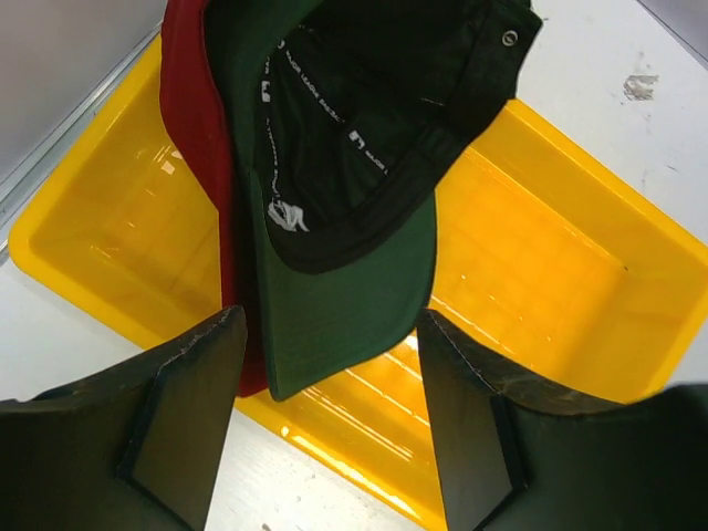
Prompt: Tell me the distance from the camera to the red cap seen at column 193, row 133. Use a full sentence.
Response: The range from the camera to the red cap seen at column 193, row 133 is 195 mm.

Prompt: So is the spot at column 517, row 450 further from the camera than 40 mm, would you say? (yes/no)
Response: Yes

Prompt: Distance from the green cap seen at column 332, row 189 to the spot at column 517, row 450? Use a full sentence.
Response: distance from the spot at column 517, row 450 to the green cap seen at column 332, row 189 is roughly 250 mm

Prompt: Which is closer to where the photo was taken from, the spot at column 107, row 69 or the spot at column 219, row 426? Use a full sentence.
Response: Checking the spot at column 107, row 69 against the spot at column 219, row 426, the one with less depth is the spot at column 219, row 426.

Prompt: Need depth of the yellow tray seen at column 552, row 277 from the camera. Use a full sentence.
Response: The range from the camera to the yellow tray seen at column 552, row 277 is 328 mm.

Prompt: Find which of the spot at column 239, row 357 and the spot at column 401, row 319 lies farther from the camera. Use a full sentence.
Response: Comparing the spot at column 401, row 319 and the spot at column 239, row 357, the more distant object is the spot at column 401, row 319.

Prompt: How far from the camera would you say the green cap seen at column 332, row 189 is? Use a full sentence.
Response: The distance from the camera to the green cap seen at column 332, row 189 is 296 mm.

